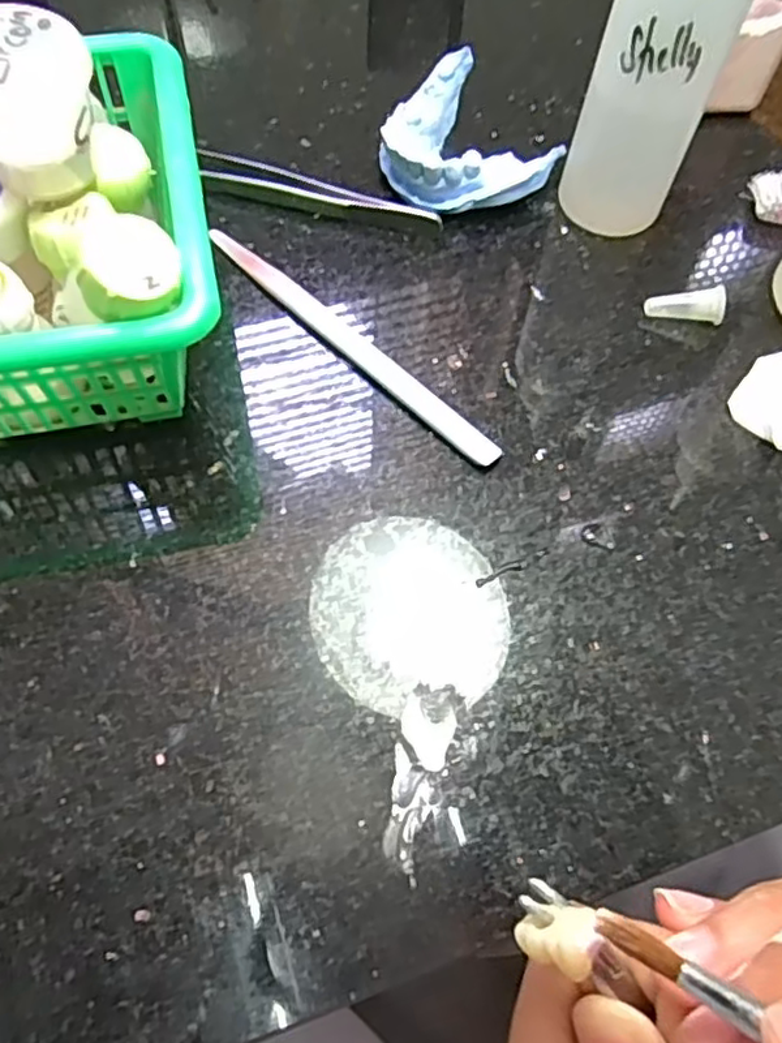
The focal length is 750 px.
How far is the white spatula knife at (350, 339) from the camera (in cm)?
25.7
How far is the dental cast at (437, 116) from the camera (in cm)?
29.4
